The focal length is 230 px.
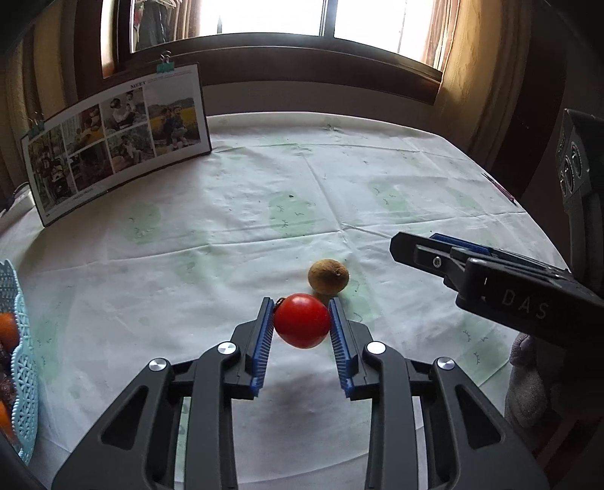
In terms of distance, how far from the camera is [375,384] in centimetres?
6.3

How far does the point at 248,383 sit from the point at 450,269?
99 mm

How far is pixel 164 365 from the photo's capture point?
0.209 ft

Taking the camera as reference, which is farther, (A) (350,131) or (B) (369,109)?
(B) (369,109)

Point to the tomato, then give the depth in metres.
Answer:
(302, 320), 0.105 metres

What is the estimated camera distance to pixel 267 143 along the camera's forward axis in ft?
1.069

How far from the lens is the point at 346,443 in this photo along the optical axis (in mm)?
95

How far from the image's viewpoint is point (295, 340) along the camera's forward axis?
107mm

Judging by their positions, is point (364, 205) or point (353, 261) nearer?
point (353, 261)

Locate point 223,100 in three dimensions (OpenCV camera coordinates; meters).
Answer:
(-0.221, -0.423, 0.547)

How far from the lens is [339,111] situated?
0.656 meters

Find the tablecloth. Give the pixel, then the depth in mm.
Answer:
[245, 211], 217 mm

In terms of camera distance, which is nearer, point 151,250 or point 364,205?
point 151,250

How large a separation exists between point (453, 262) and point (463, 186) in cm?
33.2

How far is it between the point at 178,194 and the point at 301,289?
0.176m

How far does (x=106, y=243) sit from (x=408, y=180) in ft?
1.254

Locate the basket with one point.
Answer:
(21, 362)

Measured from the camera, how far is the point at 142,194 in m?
0.228

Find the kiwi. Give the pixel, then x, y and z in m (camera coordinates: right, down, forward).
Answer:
(327, 276), at (0.018, 0.020, 0.151)

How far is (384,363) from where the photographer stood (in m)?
0.068

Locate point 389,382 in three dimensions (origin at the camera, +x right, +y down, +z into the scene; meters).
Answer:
(0.028, 0.042, 0.059)
